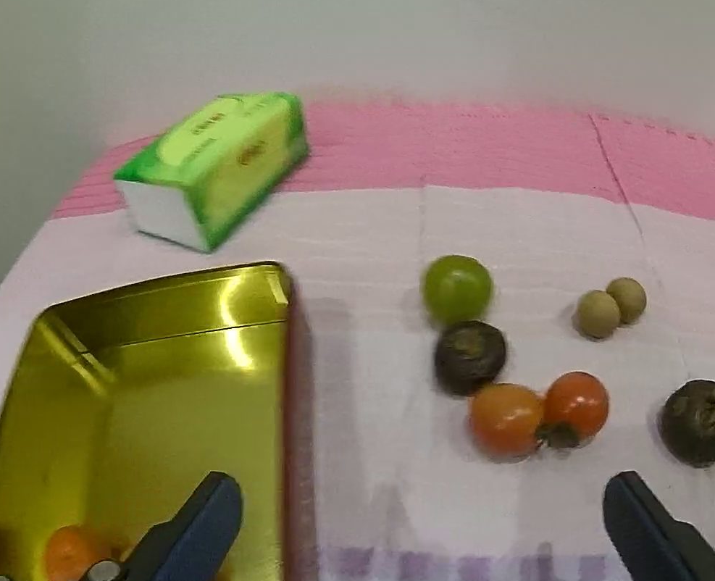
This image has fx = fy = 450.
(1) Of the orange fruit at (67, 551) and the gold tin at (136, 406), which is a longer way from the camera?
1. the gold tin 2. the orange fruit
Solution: 1
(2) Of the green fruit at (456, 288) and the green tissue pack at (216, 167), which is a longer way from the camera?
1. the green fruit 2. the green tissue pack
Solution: 2
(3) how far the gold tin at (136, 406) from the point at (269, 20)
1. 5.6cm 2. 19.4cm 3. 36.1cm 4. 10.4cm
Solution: 3
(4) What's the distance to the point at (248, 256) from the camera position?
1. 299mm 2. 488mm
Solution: 1
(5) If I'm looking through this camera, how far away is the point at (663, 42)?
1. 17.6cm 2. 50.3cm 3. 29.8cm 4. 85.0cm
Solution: 3
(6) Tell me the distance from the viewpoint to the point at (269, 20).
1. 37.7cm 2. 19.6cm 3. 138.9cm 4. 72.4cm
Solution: 1
